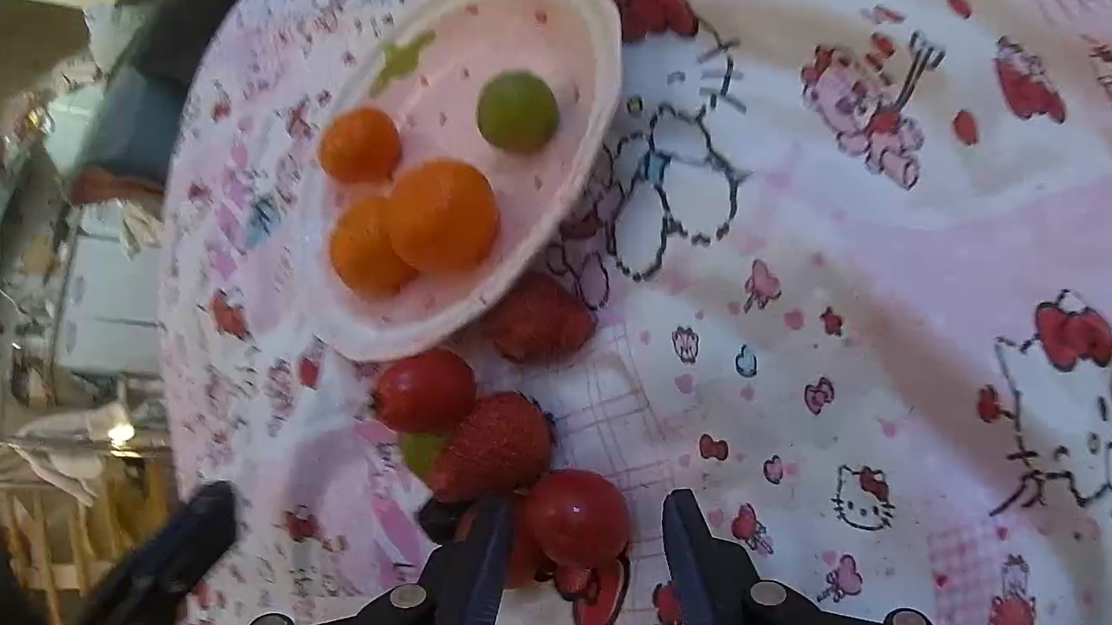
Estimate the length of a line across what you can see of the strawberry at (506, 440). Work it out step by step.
True size: about 3.8 cm
Edge pixels: (434, 463), (548, 428)
Size in pixels = sqrt((548 - 434)^2 + (463 - 428)^2) = 119 px
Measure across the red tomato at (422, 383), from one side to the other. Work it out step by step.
True size: about 2.6 cm
Edge pixels: (421, 354), (426, 432)
Size in pixels = sqrt((426 - 421)^2 + (432 - 354)^2) = 78 px
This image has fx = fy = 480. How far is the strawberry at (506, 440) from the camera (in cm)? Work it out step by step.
Depth = focal length * true size / size in pixels = 480 * 3.8 / 119 = 15.3 cm
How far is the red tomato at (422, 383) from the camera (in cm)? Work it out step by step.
Depth = focal length * true size / size in pixels = 480 * 2.6 / 78 = 16.0 cm
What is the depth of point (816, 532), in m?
0.113
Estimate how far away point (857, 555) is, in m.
0.105
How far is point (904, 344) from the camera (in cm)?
9.7
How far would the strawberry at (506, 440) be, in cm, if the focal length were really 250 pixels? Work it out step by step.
Depth = focal length * true size / size in pixels = 250 * 3.8 / 119 = 8.0 cm
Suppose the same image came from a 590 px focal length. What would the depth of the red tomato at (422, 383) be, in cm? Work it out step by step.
Depth = focal length * true size / size in pixels = 590 * 2.6 / 78 = 19.7 cm
